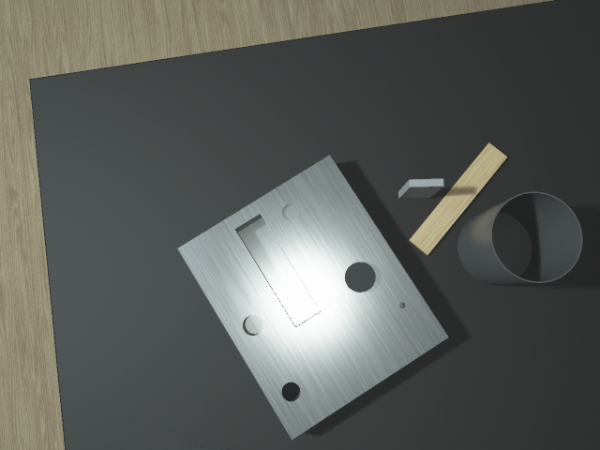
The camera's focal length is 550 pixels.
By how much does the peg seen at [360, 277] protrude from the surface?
7 mm

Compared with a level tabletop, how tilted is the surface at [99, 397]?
0 degrees

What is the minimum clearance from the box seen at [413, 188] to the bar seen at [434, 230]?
10 mm

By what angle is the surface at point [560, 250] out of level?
90 degrees

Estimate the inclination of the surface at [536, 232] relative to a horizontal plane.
89 degrees

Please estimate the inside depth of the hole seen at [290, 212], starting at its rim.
3 mm

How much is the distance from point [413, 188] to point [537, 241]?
130 mm

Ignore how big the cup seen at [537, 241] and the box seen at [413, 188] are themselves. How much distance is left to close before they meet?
41 mm

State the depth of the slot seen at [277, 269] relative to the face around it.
23 mm

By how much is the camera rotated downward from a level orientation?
82 degrees

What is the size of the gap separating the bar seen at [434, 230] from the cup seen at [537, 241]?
10 mm

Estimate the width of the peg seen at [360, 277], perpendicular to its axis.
26 mm

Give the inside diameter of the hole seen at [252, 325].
18 mm

